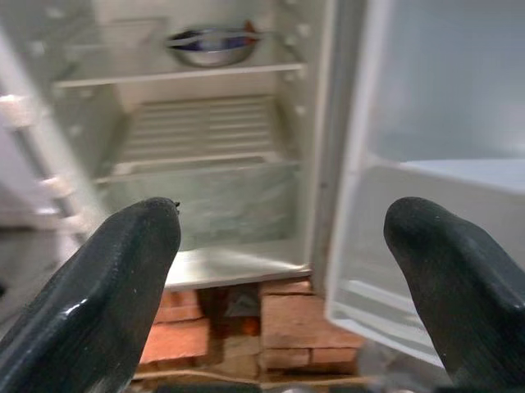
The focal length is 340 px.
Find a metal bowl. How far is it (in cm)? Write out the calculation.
Pixel: (212, 46)
Endpoints: (170, 51), (259, 40)
Size in the image = √((259 - 170)² + (51 - 40)²) = 90 px
Physical size ≈ 13.7 cm
Distance = focal length × physical size / size in the image = 340 × 13.7 / 90 = 51.8 cm
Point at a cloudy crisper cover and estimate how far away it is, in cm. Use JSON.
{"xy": [205, 205], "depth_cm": 70.0}
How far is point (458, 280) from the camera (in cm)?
7.0
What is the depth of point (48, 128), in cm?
47.1
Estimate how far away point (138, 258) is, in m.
0.070
